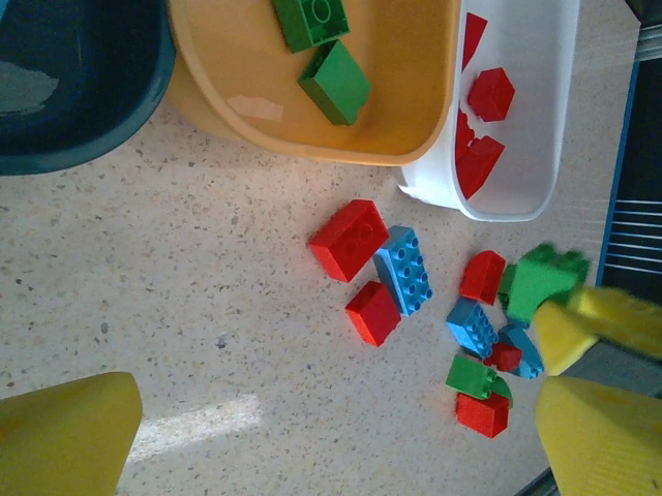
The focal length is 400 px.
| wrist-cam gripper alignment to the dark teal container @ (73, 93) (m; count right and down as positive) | (-0.11, -0.05) |
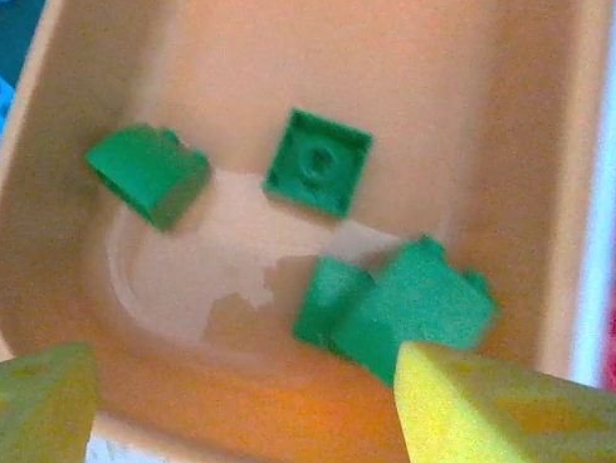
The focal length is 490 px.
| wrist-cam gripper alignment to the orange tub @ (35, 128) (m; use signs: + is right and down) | (-0.07, -0.02) |
